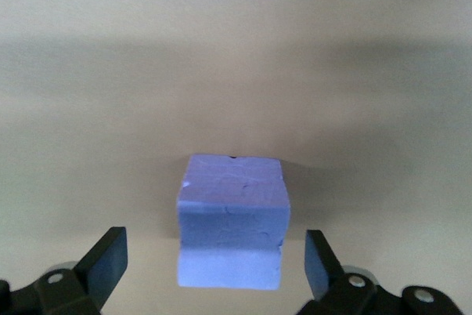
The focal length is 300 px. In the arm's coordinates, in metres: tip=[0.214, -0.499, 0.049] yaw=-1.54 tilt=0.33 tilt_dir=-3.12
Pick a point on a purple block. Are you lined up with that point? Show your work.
Purple block: pixel (233, 206)
Where the gripper would land: (216, 245)
Gap right in the picture ≈ 0.010 m
Gap up in the picture ≈ 0.026 m
Picture right, in the arm's axes = (cos(yaw), sin(yaw)) = (cos(-1.54), sin(-1.54)) = (0.031, -1.000)
Picture up, in the arm's axes = (-sin(yaw), cos(yaw)) = (1.000, 0.031)
Move = gap right · picture right + gap up · picture up = 0.010 · (0.031, -1.000) + 0.026 · (1.000, 0.031) = (0.026, -0.009) m
Goal = tip + move = (0.214, -0.499) + (0.026, -0.009) = (0.240, -0.508) m
Length of the move = √(0.026² + (-0.009)²) = 0.028 m
Lined up (within 0.02 m)? 0.028 ≥ 0.02, so no
